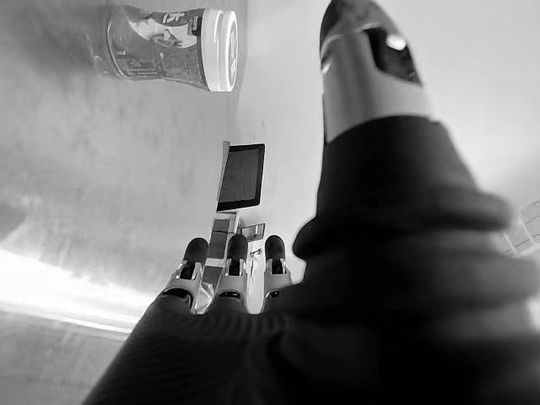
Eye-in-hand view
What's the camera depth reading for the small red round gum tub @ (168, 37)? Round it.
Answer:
8 inches.
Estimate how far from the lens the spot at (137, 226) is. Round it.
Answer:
11 inches.
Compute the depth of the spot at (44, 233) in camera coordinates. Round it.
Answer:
6 inches.
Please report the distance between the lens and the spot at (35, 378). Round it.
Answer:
7 inches.
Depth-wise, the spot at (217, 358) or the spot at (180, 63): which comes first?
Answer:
The spot at (217, 358).
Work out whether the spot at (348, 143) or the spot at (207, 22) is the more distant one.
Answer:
The spot at (207, 22).
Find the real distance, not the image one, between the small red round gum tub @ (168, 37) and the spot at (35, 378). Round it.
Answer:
10 inches.
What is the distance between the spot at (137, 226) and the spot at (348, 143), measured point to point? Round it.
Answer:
11 inches.
